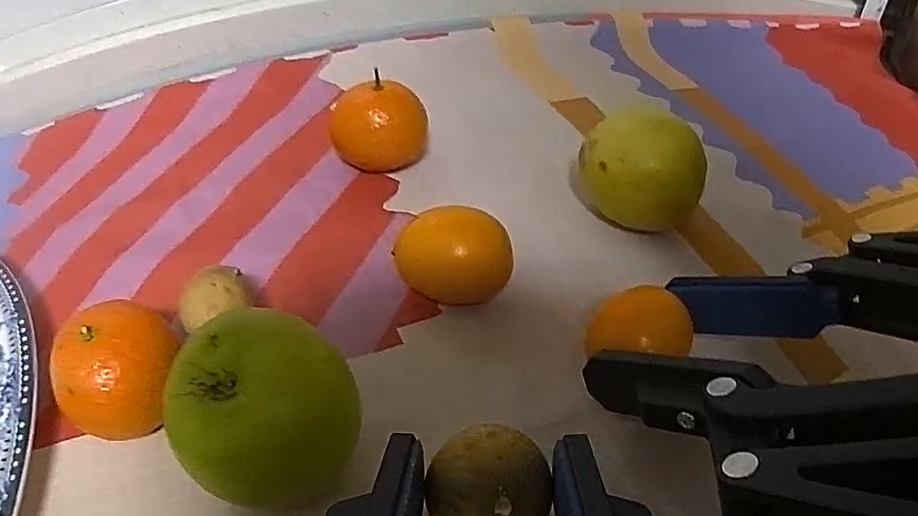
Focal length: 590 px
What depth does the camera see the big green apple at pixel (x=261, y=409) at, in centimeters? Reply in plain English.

The range from the camera to the big green apple at pixel (x=261, y=409) is 12.0 cm.

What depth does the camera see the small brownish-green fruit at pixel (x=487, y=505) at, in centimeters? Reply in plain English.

The range from the camera to the small brownish-green fruit at pixel (x=487, y=505) is 11.2 cm.

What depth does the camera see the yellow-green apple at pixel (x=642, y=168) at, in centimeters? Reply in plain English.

The range from the camera to the yellow-green apple at pixel (x=642, y=168) is 20.6 cm.

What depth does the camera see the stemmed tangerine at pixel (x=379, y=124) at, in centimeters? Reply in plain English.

The range from the camera to the stemmed tangerine at pixel (x=379, y=124) is 22.6 cm.

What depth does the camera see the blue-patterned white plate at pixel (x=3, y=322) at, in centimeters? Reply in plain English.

The range from the camera to the blue-patterned white plate at pixel (x=3, y=322) is 15.7 cm.

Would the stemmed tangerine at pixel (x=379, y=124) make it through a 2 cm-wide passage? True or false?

false

